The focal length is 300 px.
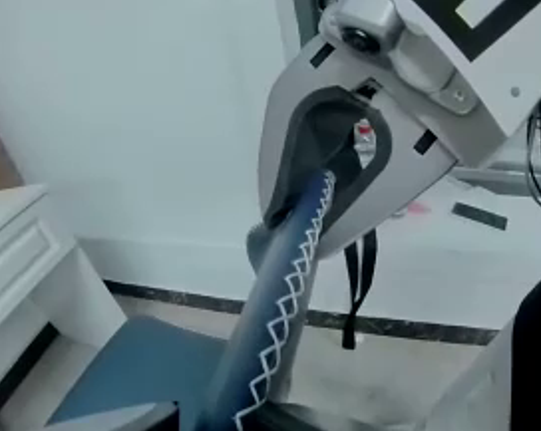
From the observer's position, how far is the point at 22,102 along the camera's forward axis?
79.4 centimetres

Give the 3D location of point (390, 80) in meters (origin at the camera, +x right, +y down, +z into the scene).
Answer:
(0.056, -0.063, 0.135)

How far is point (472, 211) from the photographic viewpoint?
84.1 cm

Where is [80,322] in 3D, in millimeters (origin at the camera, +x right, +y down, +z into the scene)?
(-708, 395, 934)

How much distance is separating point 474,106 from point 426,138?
0.027 meters

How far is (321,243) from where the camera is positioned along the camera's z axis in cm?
17.2

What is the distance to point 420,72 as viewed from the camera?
0.118m

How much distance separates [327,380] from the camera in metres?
0.871

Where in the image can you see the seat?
(138, 372)

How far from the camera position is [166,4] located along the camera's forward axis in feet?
1.870

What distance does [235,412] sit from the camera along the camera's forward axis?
87 mm

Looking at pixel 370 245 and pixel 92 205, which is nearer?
pixel 370 245

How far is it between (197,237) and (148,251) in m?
0.252

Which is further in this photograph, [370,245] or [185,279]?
[185,279]

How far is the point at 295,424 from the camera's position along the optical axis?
0.076 m

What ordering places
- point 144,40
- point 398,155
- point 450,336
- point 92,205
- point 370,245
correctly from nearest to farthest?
1. point 398,155
2. point 144,40
3. point 370,245
4. point 450,336
5. point 92,205

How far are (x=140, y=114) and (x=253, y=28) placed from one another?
36.7 centimetres

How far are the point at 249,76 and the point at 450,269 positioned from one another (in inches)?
27.59
